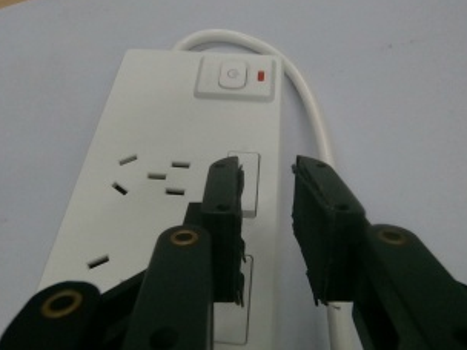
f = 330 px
real distance the white power strip at (x=192, y=111) to the power button at (x=232, y=75) = 0.028 meters
the power button at (x=232, y=75) camera depth = 0.165 meters
gripper opening for the power button at (x=232, y=75) = 0.013 meters
the white power strip depth = 0.158 meters
